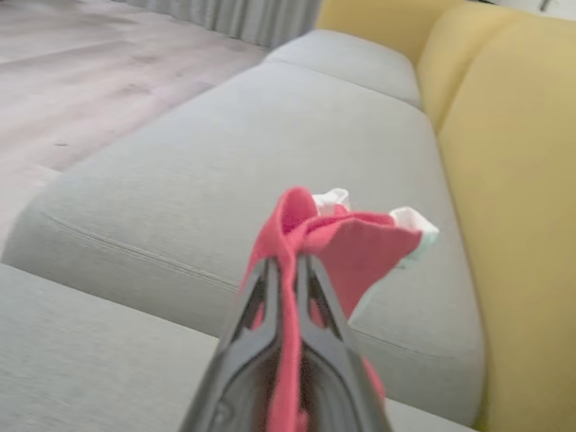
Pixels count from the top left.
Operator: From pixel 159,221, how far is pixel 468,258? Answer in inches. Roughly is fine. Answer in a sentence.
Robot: As the crow flies, pixel 159,221 to pixel 468,258 is 19 inches.
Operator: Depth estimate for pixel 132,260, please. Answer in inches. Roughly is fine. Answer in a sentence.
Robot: In camera coordinates, pixel 132,260 has a depth of 19 inches.
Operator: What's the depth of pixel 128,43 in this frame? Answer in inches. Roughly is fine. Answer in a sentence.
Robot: In this image, the depth of pixel 128,43 is roughly 100 inches.
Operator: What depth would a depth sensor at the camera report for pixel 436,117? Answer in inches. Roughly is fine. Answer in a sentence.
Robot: The z-distance from the camera to pixel 436,117 is 57 inches.
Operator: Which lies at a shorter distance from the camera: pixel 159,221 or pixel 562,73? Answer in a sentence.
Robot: In the comparison between pixel 159,221 and pixel 562,73, the closer to the camera is pixel 159,221.
